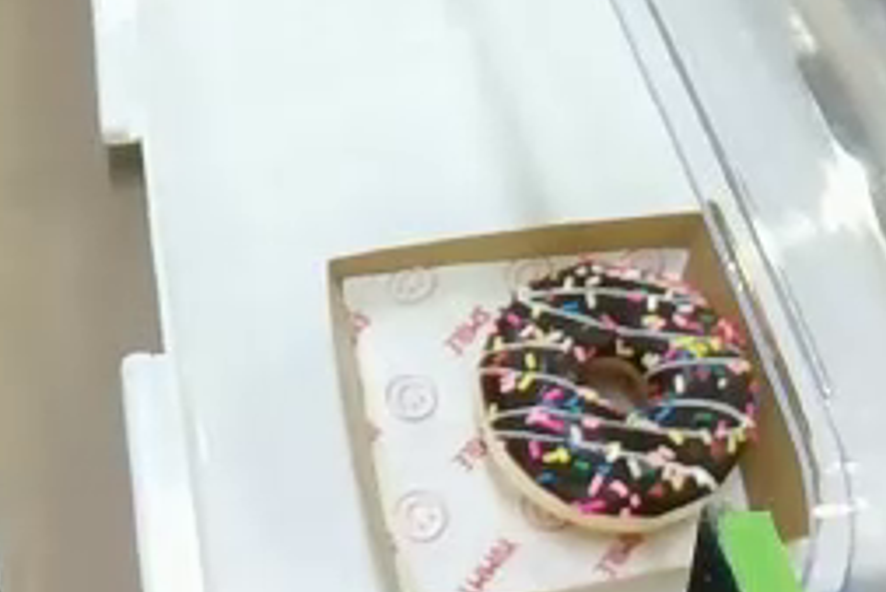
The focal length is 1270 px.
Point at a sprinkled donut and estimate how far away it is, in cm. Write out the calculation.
Location: (614, 380)
Endpoints: (482, 368), (752, 432)
Apparent span = sqrt((752 - 482)**2 + (432 - 368)**2) = 277 px
Real span ~ 9.2 cm
Depth = focal length * real span / apparent span = 1270 * 9.2 / 277 = 42.2 cm
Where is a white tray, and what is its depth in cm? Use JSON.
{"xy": [334, 12], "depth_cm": 54.9}
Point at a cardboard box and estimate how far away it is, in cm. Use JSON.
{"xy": [467, 537], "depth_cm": 40.3}
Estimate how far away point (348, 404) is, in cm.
42.8
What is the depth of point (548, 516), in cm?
40.6
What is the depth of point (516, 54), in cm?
53.5
